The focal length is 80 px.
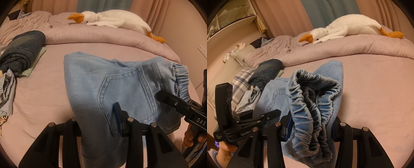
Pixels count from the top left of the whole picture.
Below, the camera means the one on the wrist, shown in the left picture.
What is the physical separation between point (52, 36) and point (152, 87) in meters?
0.433

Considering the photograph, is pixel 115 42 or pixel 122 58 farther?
pixel 115 42

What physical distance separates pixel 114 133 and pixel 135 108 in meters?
0.054

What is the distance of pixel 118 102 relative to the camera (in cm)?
11.8

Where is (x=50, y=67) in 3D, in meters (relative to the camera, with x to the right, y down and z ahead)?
(-0.175, -0.056, 0.214)

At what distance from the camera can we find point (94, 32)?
12.75 inches

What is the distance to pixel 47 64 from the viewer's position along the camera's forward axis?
0.720 feet

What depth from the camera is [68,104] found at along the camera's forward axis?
15.9 cm

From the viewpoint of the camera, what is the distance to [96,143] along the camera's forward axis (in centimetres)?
7.6

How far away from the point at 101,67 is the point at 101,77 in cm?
2.0

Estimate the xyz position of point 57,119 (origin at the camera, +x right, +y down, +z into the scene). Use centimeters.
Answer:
(-9.7, 7.2, 13.2)

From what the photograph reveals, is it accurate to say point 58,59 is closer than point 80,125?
No

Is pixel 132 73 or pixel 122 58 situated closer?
pixel 132 73

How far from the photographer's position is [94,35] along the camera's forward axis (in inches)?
12.94

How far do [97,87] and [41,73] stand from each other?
206 mm

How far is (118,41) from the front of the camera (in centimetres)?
37.0

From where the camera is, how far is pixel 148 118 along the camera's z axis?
113 millimetres
